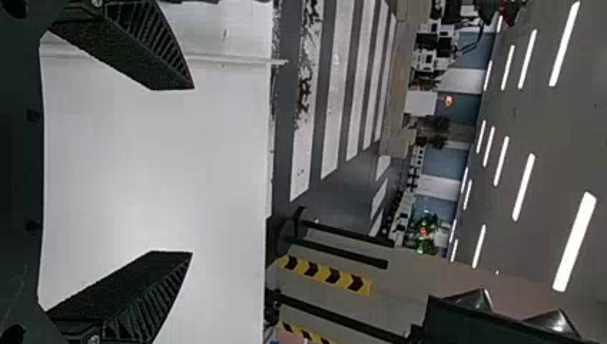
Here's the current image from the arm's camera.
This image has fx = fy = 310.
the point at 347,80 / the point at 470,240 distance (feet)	25.6
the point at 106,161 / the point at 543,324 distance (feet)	6.5
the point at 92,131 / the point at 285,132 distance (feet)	6.9
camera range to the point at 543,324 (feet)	5.0
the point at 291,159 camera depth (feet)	8.4
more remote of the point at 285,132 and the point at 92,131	point at 285,132
